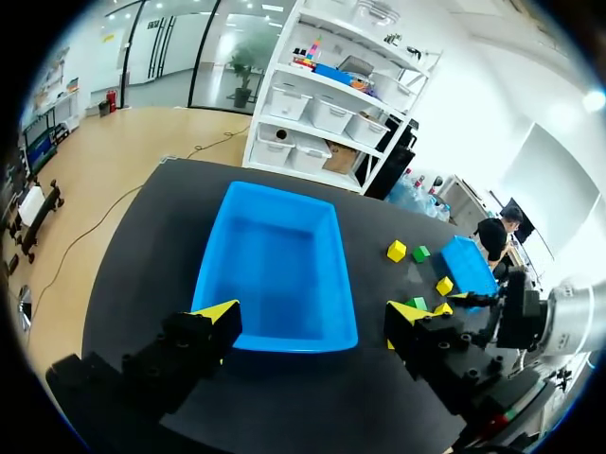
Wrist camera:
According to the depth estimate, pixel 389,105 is 1.26 m from the camera.
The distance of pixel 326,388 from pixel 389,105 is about 1.71 m.
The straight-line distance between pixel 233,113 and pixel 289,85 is 1.55 m.
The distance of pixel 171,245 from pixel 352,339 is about 0.28 m.
